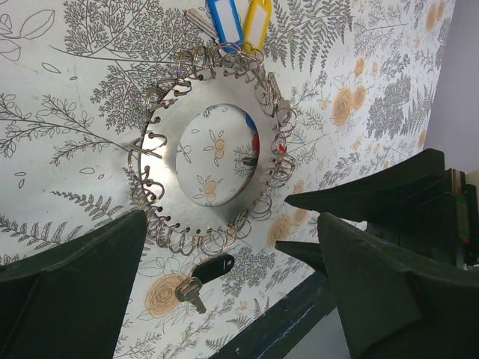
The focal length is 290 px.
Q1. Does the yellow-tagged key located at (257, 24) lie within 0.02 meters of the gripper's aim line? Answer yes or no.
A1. no

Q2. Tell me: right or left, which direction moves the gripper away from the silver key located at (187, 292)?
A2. right

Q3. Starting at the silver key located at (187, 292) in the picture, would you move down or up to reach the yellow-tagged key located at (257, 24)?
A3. up

